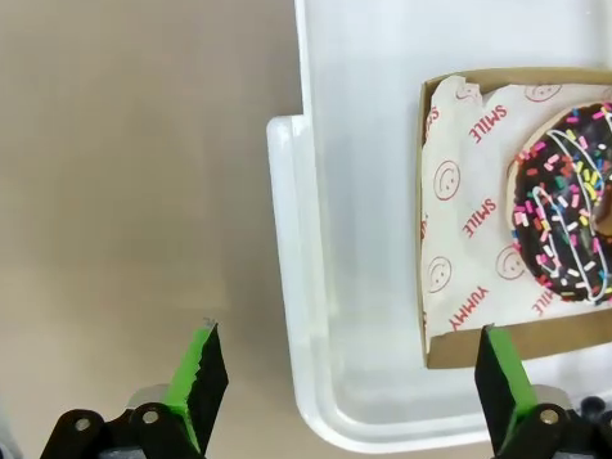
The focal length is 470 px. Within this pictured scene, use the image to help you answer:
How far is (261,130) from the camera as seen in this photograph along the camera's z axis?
21.1 cm

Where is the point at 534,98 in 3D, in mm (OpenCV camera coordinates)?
(104, -60, 191)

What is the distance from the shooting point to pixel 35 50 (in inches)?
7.97

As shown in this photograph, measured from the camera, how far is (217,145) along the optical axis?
214 millimetres

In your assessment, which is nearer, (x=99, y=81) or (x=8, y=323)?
(x=99, y=81)

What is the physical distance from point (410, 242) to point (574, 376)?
14.0 centimetres

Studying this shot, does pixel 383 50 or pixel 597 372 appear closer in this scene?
pixel 383 50

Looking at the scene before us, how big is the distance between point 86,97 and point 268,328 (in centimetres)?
15.2

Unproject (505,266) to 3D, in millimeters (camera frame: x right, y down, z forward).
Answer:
(101, 20, 221)

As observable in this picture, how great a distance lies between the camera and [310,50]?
19.2cm

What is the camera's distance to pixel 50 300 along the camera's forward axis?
248 mm

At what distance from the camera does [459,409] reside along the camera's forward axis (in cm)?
24.0

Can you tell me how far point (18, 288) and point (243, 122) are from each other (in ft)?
0.573

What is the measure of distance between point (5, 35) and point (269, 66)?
15.0 centimetres

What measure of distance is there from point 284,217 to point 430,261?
2.75 inches

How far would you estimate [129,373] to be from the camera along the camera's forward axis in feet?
0.857

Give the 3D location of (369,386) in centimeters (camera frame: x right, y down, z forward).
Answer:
(3.4, 8.6, 24.5)

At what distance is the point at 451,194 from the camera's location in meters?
0.207

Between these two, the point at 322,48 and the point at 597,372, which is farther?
the point at 597,372

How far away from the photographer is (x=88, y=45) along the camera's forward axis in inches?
7.92

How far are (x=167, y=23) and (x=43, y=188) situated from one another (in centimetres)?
11.1
